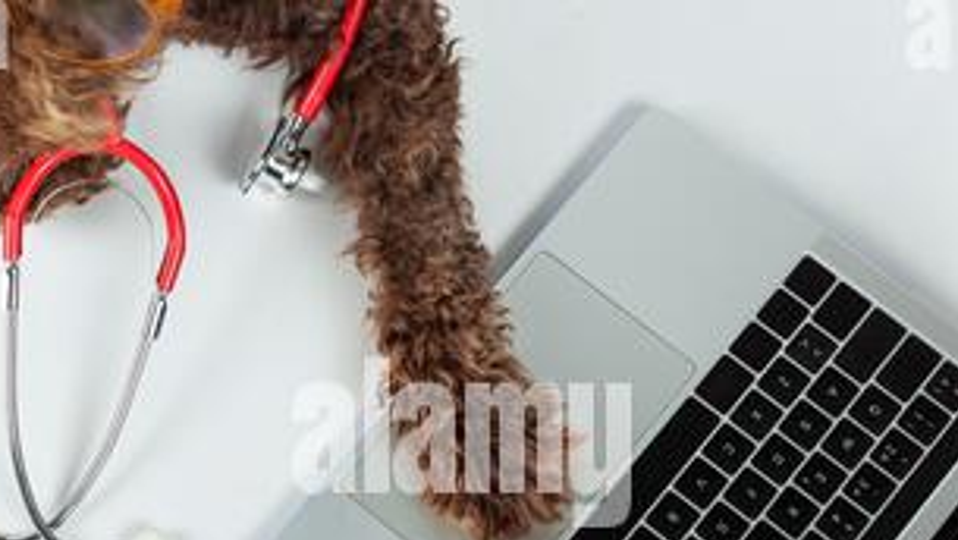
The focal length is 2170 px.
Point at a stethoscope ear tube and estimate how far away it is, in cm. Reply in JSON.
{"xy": [130, 384], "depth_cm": 91.7}
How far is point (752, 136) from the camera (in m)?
0.973
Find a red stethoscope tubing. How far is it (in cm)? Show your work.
Pixel: (111, 152)
Edges: (17, 186), (183, 218)
Size in the image = √((183 − 17)² + (218 − 186)²) = 169 px
Physical size ≈ 7.0 cm
Distance = focal length × physical size ÷ size in the image = 2170 × 7.0 ÷ 169 = 89.9 cm
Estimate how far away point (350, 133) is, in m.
0.936
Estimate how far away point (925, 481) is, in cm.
93.2
